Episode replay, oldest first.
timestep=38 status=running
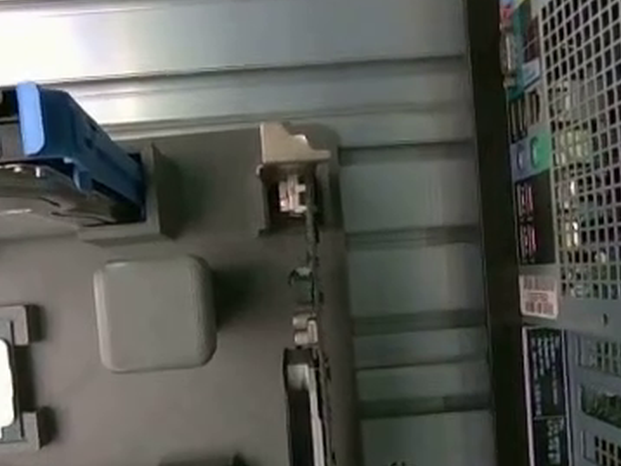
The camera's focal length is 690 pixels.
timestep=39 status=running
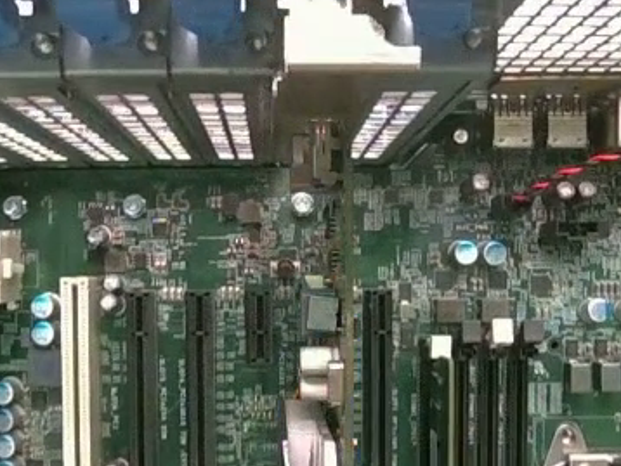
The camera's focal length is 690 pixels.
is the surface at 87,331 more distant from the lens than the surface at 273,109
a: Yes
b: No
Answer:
a
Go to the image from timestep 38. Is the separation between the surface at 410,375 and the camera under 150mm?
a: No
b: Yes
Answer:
a
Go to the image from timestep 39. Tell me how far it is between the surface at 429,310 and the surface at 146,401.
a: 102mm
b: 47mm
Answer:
a
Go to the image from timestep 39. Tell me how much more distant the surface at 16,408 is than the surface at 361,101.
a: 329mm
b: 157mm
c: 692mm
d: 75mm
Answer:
d
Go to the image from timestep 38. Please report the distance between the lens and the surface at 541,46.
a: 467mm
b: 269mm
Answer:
b
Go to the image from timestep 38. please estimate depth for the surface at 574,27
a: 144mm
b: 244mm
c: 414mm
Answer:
b
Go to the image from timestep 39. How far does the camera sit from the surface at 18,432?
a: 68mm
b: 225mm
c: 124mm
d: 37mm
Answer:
b
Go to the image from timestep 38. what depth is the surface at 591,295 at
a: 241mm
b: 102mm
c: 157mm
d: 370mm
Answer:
a
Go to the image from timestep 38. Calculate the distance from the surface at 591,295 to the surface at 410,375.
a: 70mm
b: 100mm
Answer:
b
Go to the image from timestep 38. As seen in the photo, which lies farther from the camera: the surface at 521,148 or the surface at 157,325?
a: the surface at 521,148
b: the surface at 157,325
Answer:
a
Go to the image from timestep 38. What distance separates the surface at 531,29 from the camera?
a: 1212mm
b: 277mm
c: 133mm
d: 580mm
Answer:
b
